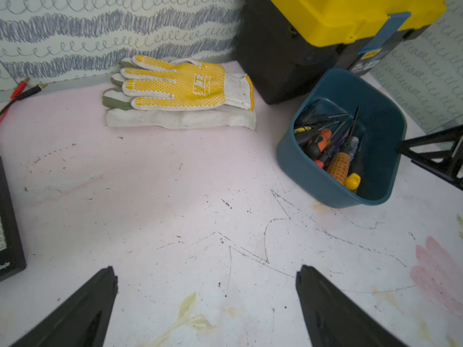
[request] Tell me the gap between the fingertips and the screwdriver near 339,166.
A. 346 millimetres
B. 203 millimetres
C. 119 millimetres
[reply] A
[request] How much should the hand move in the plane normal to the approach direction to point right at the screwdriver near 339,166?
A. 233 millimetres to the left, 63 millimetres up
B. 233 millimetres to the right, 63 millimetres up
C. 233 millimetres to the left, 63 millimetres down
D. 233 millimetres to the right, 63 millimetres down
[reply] D
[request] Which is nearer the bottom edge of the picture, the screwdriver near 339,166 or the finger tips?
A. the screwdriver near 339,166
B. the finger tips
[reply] B
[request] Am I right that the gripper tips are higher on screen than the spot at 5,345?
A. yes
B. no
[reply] A
